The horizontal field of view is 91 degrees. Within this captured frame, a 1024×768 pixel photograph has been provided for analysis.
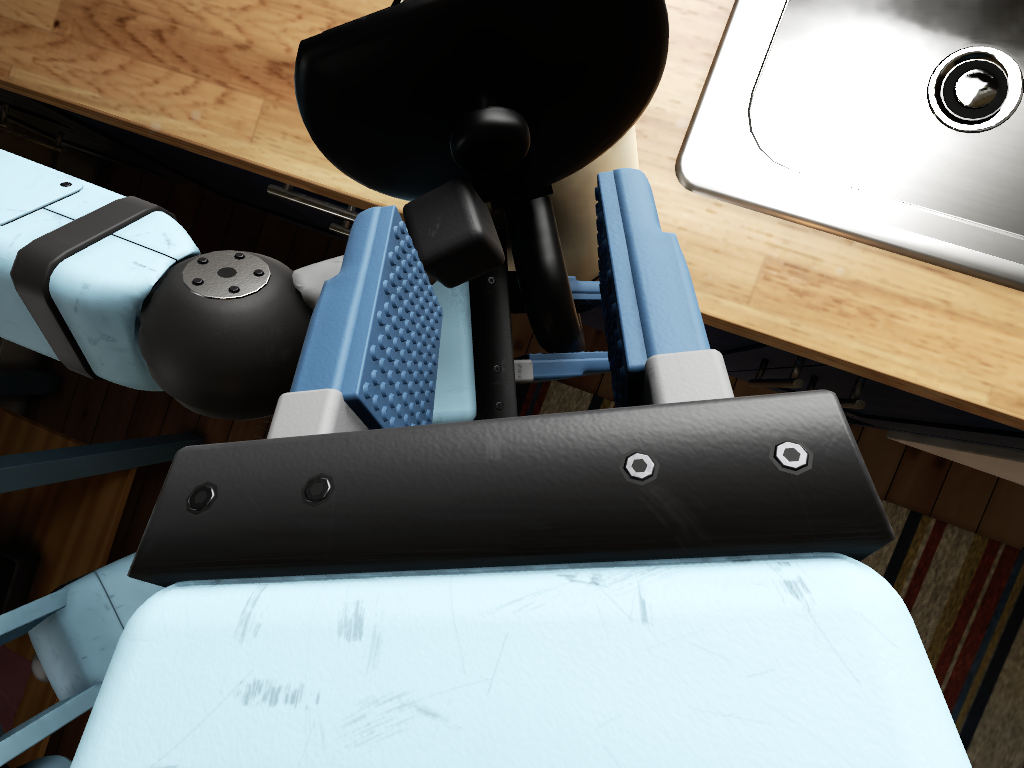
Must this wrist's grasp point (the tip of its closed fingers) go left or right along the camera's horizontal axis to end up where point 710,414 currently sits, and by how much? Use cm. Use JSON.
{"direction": "right", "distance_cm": 2.6}

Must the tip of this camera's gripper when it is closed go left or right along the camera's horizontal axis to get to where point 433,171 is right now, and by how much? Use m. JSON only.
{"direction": "left", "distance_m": 0.028}

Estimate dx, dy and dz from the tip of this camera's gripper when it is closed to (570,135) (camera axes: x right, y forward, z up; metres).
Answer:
(0.022, 0.052, 0.055)

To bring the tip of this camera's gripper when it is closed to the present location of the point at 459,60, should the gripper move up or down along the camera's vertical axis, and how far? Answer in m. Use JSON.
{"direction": "up", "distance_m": 0.056}

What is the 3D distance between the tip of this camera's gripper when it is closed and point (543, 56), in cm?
6.1

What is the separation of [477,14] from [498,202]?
9.8cm

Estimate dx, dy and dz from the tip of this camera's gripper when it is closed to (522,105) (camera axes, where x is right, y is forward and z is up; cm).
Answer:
(0.4, 3.1, 5.4)

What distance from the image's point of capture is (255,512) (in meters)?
0.069

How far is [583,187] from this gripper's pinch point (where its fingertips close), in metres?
0.146

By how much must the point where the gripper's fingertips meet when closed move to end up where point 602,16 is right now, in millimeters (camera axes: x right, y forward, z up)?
(25, 7, 65)

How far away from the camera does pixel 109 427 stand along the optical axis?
1521 mm

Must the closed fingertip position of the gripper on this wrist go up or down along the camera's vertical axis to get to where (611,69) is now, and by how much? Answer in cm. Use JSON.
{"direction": "up", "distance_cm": 6.2}

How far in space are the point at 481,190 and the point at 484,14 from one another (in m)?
0.078

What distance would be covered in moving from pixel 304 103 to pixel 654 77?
0.110 metres

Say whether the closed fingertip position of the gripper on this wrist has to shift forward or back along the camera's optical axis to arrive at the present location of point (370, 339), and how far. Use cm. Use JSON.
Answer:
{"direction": "back", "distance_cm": 3.3}

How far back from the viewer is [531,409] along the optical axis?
133.9cm

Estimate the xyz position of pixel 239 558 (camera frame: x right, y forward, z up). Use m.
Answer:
(-0.036, 0.066, -0.023)

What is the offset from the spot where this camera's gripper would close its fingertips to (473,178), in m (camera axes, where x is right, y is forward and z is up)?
(-0.014, 0.066, 0.045)

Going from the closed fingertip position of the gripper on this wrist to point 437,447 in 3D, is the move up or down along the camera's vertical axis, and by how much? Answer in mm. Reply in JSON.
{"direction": "down", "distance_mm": 42}

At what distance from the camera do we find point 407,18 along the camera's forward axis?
0.128 meters
